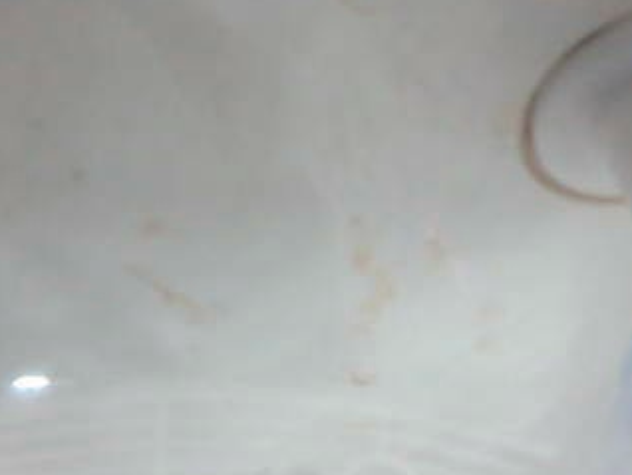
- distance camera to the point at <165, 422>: 148mm
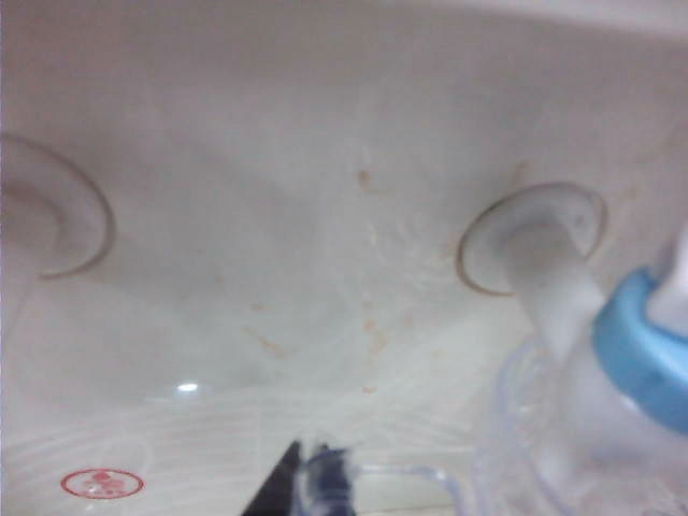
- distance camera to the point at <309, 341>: 124mm
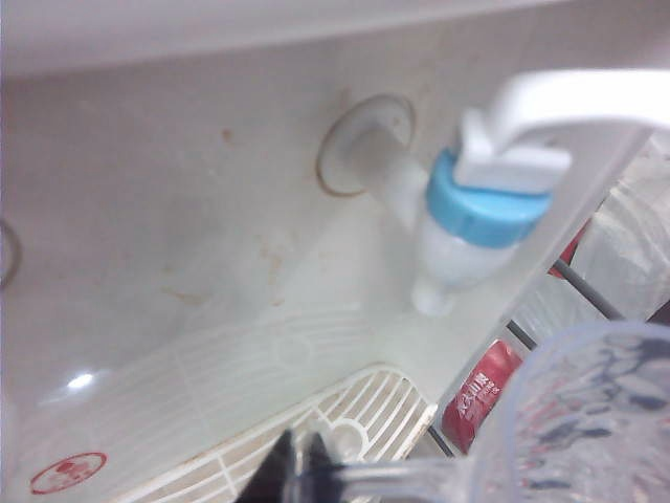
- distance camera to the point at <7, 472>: 153mm
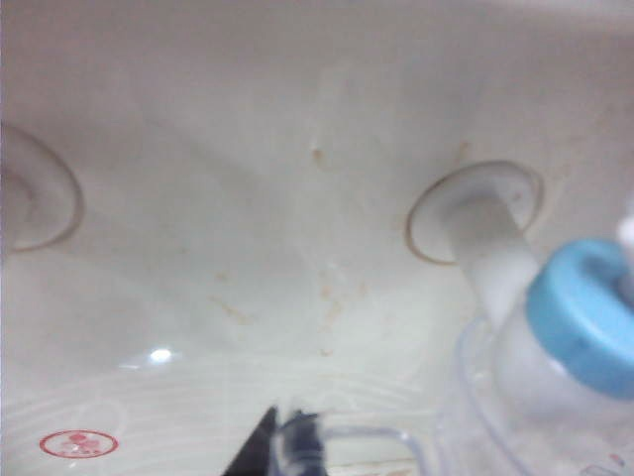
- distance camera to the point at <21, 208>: 86mm
